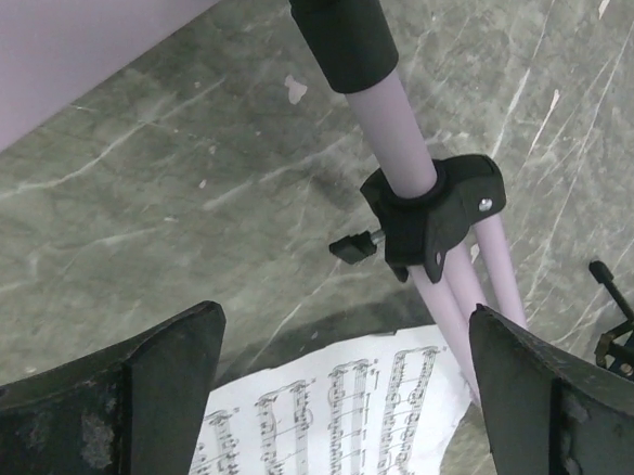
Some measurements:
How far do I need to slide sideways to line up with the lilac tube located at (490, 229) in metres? right: 0.063 metres
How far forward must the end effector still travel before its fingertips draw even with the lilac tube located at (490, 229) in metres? 0.062 metres
